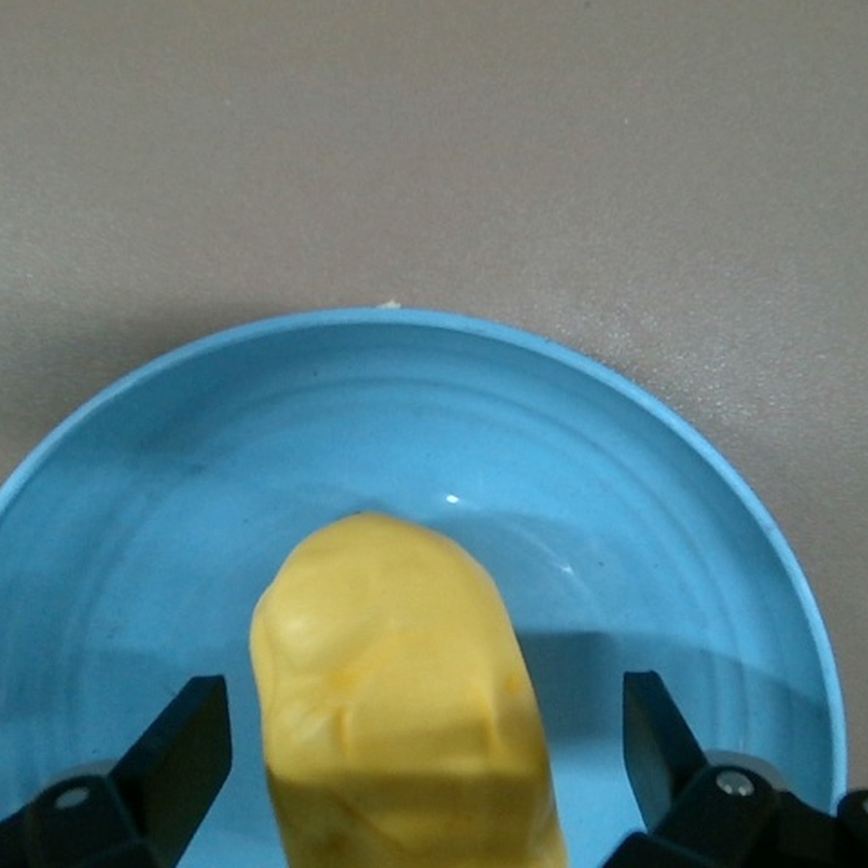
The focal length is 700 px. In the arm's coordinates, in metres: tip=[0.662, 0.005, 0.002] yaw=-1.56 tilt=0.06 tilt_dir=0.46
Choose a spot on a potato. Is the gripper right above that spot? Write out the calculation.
Potato: pixel (396, 698)
Where the gripper would land: (426, 691)
Error right in the picture ≈ -0.001 m
Error up in the picture ≈ 0.021 m
Picture right, in the arm's axes = (cos(yaw), sin(yaw)) = (cos(-1.56), sin(-1.56)) = (0.011, -1.000)
Picture up, in the arm's axes = (-sin(yaw), cos(yaw)) = (1.000, 0.011)
Move = error right × picture right + error up × picture up = -0.001 × (0.011, -1.000) + 0.021 × (1.000, 0.011) = (0.021, 0.001) m
New position = tip + move = (0.662, 0.005) + (0.021, 0.001) = (0.683, 0.006) m
Distance to move = √(0.021² + 0.001²) = 0.021 m
Lined up (within 0.02 m)? 0.021 ≥ 0.02, so no
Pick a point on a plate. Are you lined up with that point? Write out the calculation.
Plate: pixel (160, 472)
Where the gripper would land: (426, 691)
Error right in the picture ≈ -0.057 m
Error up in the picture ≈ 0.054 m
Picture right, in the arm's axes = (cos(yaw), sin(yaw)) = (cos(-1.56), sin(-1.56)) = (0.011, -1.000)
Picture up, in the arm's axes = (-sin(yaw), cos(yaw)) = (1.000, 0.011)
Move = error right × picture right + error up × picture up = -0.057 × (0.011, -1.000) + 0.054 × (1.000, 0.011) = (0.053, 0.058) m
New position = tip + move = (0.662, 0.005) + (0.053, 0.058) = (0.715, 0.063) m
Distance to move = √(0.053² + 0.058²) = 0.079 m
Lined up (within 0.02 m)? 0.079 ≥ 0.02, so no
